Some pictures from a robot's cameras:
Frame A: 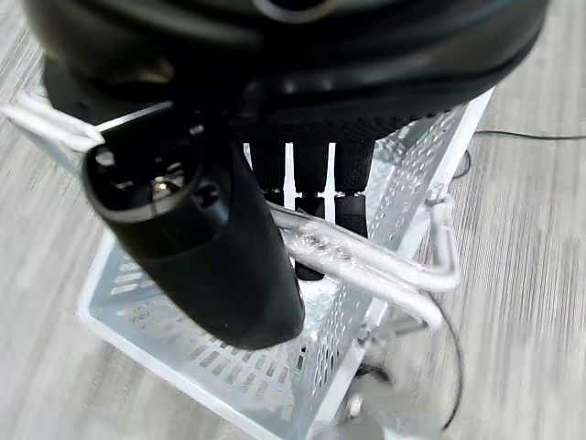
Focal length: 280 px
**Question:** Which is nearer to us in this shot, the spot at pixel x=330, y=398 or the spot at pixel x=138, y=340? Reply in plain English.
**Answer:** Between the spot at pixel x=330, y=398 and the spot at pixel x=138, y=340, the one that comes first in depth is the spot at pixel x=330, y=398.

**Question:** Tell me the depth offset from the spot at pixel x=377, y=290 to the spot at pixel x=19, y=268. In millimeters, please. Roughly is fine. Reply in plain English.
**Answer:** The extra depth of the spot at pixel x=19, y=268 over the spot at pixel x=377, y=290 is 555 millimetres.

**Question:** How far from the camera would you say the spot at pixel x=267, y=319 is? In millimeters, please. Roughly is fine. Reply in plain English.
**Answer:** Seen from the camera, the spot at pixel x=267, y=319 lies at a depth of 84 millimetres.

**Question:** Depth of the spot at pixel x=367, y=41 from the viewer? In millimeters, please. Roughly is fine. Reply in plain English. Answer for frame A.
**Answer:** The spot at pixel x=367, y=41 has a depth from the camera of 48 millimetres.

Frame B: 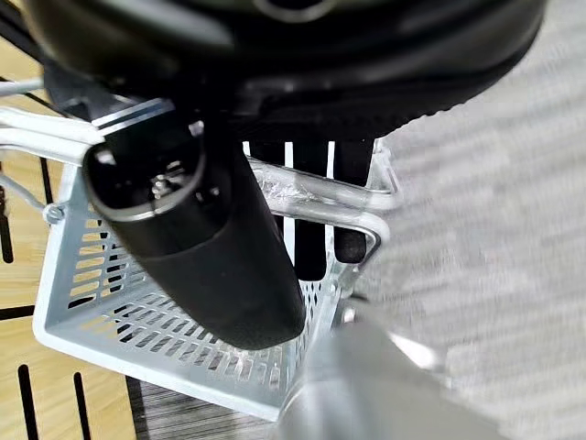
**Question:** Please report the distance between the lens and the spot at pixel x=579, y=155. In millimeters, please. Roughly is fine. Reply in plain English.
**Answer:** The spot at pixel x=579, y=155 appears at a camera distance of 562 millimetres.

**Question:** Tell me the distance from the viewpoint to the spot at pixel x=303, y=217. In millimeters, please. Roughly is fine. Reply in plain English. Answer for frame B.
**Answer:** The camera sees the spot at pixel x=303, y=217 at a depth of 101 millimetres.

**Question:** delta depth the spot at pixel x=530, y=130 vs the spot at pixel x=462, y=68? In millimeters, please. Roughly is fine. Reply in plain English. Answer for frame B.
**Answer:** The camera's distance to the spot at pixel x=530, y=130 is greater than its distance to the spot at pixel x=462, y=68 by 534 millimetres.

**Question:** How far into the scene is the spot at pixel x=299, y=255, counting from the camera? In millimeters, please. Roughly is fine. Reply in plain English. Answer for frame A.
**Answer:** The spot at pixel x=299, y=255 is at a depth of 100 millimetres.

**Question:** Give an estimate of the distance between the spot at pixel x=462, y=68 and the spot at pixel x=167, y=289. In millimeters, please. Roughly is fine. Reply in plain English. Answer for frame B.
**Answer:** The spot at pixel x=462, y=68 and the spot at pixel x=167, y=289 are 78 millimetres apart.

